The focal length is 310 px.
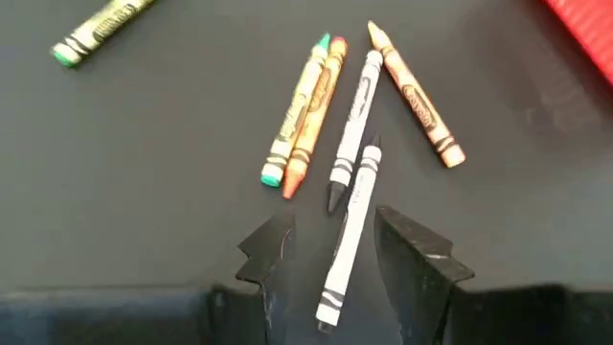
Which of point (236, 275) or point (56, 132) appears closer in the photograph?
point (236, 275)

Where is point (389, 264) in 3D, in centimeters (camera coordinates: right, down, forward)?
(2.5, 2.7, 9.3)

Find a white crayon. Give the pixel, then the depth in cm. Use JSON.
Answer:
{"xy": [350, 230], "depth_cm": 13.3}

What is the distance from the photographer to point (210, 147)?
149 mm

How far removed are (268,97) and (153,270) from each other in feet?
0.316

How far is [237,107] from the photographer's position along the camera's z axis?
0.517 feet

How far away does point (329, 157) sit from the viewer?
0.150m

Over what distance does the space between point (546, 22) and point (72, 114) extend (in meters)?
0.274

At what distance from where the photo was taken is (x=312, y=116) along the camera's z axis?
15.2 centimetres

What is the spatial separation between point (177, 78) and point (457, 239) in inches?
6.22

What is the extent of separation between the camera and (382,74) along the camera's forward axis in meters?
0.170

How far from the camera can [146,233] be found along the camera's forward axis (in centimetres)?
13.3

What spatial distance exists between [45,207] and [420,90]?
0.182 metres

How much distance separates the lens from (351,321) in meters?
0.124

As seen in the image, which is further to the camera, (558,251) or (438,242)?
(558,251)

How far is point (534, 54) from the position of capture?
0.593 ft

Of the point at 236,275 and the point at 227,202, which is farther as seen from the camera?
the point at 227,202

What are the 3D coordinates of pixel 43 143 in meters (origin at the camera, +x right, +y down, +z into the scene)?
(-0.124, -0.014, 0.146)
